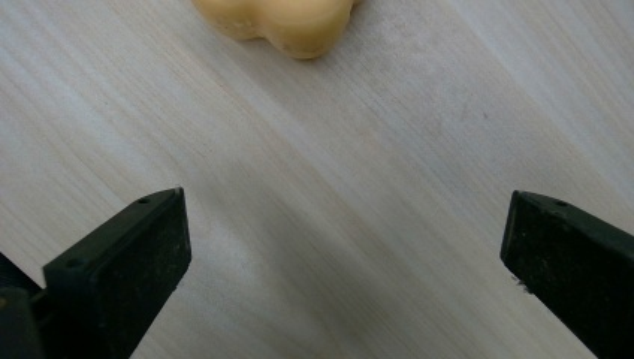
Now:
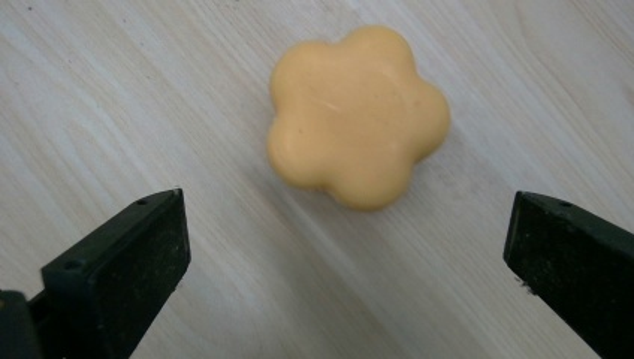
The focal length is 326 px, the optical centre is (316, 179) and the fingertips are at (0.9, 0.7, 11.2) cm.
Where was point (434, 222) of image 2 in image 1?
[391, 78]
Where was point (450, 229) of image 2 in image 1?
[409, 86]
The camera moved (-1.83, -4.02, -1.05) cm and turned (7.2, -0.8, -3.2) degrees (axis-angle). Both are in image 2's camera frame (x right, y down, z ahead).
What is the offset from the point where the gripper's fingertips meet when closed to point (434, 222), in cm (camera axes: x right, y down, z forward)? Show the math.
Same point in image 1: (391, 78)
Lens distortion: small
Corrected for the turn = (391, 78) rotated by (-7.2, 0.8, 3.2) degrees = (398, 125)
Shift in y = 125 - 222 = -97 px
Pixels from centre = 125 - 179 = -54 px
Depth = (focal length * move down - pixels from centre * move ahead) / shift = (326 * (-4.02) - (-54) * (-1.05)) / (-97) = (-1310.52 - 56.7) / (-97) = -1367.22 / (-97) = 14.1 cm
Right of the camera = (x - centre x) * depth / focal length = (434 - 316) * 14.1 / 326 = 5.1 cm
Down from the camera = (y - centre y) * depth / focal length = (222 - 179) * 14.1 / 326 = 1.9 cm
From the fingertips = (right, down, depth) - fingertips = (5.1, 1.9, 14.1) - (0.9, 0.7, 11.2) = (4.2, 1.2, 2.9) cm
Between the fingers? no
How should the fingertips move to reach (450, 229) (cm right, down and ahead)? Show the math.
Same point in image 1: (409, 86)
Lens distortion: small
Corrected for the turn = (409, 86) rotated by (-7.2, 0.8, 3.2) degrees = (415, 134)
Shift in y = 134 - 229 = -95 px
Pixels from centre = 134 - 179 = -45 px
Depth = (focal length * move down - pixels from centre * move ahead) / shift = (326 * (-4.02) - (-45) * (-1.05)) / (-95) = (-1310.52 - 47.25) / (-95) = -1357.77 / (-95) = 14.3 cm
Right of the camera = (x - centre x) * depth / focal length = (450 - 316) * 14.3 / 326 = 5.9 cm
Down from the camera = (y - centre y) * depth / focal length = (229 - 179) * 14.3 / 326 = 2.2 cm
From the fingertips = (right, down, depth) - fingertips = (5.9, 2.2, 14.3) - (0.9, 0.7, 11.2) = (5.0, 1.5, 3.1) cm
Between the fingers? no
